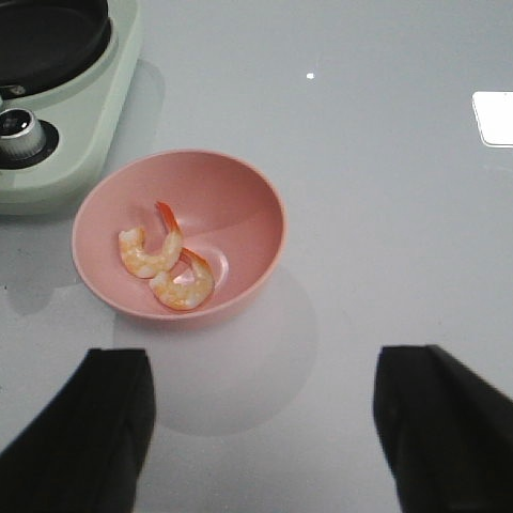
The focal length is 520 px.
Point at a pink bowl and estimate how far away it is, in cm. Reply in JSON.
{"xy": [228, 207], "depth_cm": 38.4}
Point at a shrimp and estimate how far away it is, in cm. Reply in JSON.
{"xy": [181, 296], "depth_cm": 35.5}
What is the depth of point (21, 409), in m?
0.324
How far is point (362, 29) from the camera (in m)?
0.559
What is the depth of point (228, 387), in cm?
33.0
